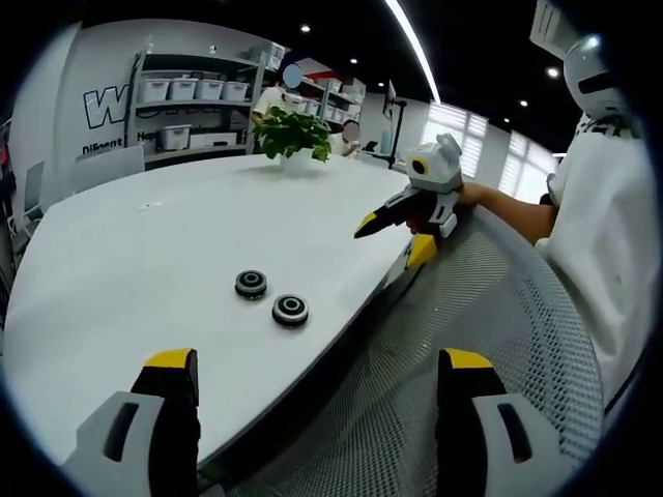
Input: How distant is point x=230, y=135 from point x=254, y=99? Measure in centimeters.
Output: Estimated: 52.3 centimeters.
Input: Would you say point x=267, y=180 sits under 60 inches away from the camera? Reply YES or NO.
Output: YES
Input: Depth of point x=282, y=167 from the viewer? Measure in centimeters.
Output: It's roughly 94.4 centimeters from the lens.
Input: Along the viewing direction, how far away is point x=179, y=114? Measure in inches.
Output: It's 70.1 inches away.
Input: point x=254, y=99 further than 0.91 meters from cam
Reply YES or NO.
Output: YES
